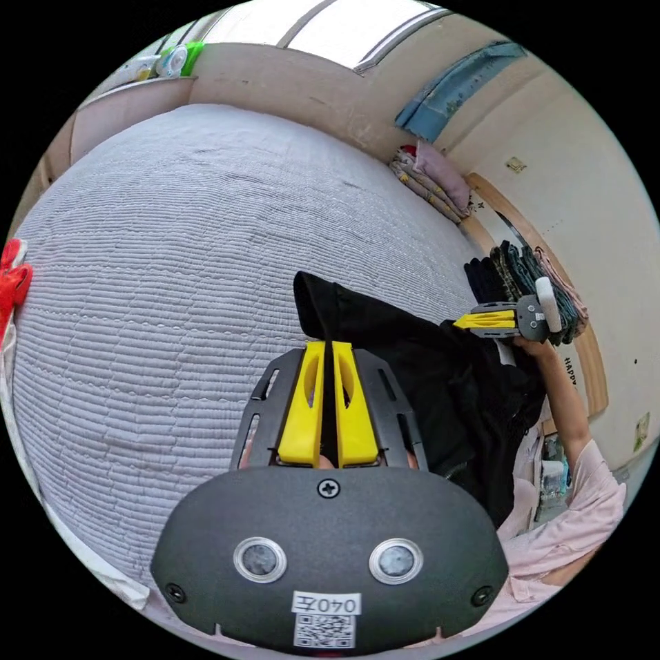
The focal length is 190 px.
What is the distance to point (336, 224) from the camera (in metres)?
0.438

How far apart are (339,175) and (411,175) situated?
1037mm

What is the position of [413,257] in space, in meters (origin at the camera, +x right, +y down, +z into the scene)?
(0.270, -0.235, 0.569)

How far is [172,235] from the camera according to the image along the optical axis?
8.86 inches

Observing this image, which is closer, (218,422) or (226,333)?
(218,422)

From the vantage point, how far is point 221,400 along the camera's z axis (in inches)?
6.96

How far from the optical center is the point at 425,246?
0.698 meters

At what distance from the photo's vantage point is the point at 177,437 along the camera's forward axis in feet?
0.449

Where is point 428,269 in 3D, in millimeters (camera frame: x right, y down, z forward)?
(332, -207, 592)

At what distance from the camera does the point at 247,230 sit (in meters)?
0.297

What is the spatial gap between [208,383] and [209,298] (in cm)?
10.7

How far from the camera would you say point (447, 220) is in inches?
55.11

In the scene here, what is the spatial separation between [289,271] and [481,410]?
475mm

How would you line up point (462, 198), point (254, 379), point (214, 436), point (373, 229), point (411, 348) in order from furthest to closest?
point (462, 198) > point (373, 229) > point (411, 348) > point (254, 379) > point (214, 436)

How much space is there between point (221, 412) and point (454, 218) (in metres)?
2.130

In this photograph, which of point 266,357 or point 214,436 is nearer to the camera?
point 214,436

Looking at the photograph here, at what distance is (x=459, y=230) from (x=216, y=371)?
2.106 m

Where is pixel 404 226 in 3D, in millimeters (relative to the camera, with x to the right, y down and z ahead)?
(292, -412, 678)

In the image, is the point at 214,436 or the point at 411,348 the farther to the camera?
the point at 411,348

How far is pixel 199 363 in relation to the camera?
0.182 metres

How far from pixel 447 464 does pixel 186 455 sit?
35.9cm

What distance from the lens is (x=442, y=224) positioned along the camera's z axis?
1.162 m

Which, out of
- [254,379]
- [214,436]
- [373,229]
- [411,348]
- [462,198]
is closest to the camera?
[214,436]
